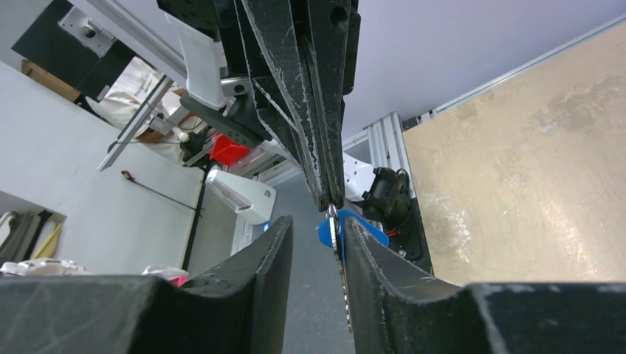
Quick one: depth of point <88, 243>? 220.4 cm
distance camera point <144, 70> 157.2 cm
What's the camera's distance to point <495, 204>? 55.8 cm
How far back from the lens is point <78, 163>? 232.4 cm
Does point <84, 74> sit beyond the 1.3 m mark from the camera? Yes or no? no
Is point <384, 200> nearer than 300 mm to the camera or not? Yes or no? no
